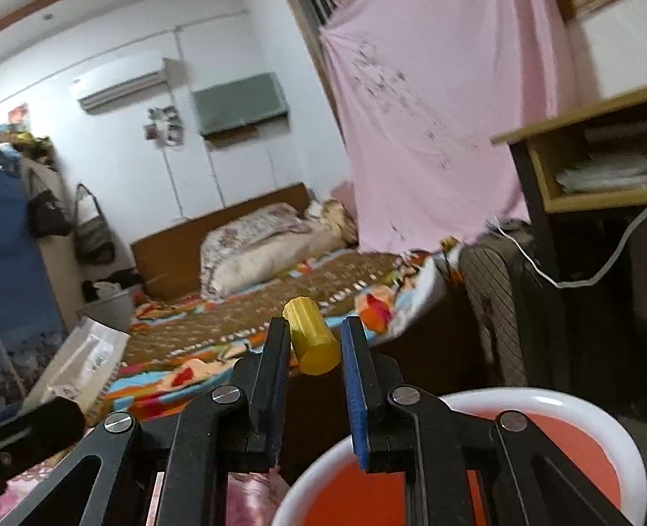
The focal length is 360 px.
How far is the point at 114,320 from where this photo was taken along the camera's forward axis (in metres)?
1.975

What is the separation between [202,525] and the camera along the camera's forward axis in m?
0.045

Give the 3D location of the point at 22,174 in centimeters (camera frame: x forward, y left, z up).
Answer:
(150.0, 178.9, 48.8)

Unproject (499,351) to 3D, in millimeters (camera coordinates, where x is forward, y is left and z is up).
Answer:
(731, -405, -209)

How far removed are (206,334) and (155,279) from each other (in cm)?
133.5

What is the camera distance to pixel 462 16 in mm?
828

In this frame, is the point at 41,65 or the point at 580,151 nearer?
the point at 580,151

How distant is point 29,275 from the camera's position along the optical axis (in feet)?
4.493

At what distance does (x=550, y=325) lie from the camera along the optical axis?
58.9 centimetres

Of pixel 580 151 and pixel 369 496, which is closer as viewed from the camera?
pixel 369 496

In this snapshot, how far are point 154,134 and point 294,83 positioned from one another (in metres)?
1.162

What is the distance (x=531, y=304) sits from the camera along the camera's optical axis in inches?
24.43

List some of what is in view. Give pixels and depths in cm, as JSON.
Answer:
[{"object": "small yellow cap", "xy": [311, 338], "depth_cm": 11.4}]

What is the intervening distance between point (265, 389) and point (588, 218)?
0.574 m

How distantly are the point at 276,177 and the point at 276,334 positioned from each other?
8.902 feet

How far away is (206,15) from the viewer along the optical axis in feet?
8.091

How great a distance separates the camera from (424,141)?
128.3cm

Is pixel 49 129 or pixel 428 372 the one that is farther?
pixel 49 129
